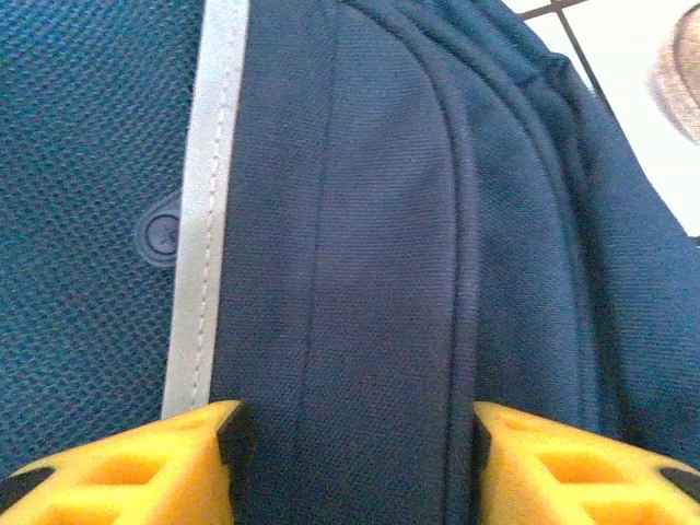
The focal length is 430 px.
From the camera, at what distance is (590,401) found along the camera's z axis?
9.8 centimetres

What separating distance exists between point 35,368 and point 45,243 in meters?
0.027

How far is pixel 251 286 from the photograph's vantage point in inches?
3.50

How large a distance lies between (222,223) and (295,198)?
0.016 meters

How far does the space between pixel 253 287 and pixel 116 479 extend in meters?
0.040

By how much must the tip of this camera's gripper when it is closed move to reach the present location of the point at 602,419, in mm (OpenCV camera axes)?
(57, 2, 6)

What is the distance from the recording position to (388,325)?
0.089 meters

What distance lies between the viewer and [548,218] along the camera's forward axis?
0.105 m

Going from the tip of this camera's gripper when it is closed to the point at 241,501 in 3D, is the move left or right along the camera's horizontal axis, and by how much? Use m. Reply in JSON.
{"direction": "left", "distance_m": 0.023}

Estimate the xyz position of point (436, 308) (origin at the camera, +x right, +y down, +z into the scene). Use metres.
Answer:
(0.018, 0.009, 0.086)

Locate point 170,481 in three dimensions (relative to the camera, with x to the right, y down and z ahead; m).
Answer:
(-0.025, 0.030, 0.060)

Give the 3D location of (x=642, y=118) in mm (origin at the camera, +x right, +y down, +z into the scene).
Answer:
(104, -52, 151)

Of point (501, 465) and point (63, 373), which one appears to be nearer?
point (501, 465)

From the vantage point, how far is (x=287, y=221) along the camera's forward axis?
0.091 meters

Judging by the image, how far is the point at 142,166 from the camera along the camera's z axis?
0.316 feet

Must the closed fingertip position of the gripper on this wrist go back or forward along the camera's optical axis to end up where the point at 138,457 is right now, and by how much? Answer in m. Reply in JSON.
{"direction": "back", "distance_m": 0.023}

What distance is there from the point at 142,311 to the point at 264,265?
2.8 cm

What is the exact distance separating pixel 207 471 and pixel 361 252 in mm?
49

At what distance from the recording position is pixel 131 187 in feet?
0.314

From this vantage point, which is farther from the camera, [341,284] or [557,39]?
[557,39]

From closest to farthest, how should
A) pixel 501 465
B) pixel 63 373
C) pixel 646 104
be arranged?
pixel 501 465, pixel 63 373, pixel 646 104

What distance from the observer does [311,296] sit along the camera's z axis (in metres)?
0.089

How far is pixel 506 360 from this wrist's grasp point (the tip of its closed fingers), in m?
0.038

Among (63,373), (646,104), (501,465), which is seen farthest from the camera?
(646,104)

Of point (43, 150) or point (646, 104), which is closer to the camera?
point (43, 150)

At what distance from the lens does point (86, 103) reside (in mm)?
99

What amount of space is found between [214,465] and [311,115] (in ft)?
0.236
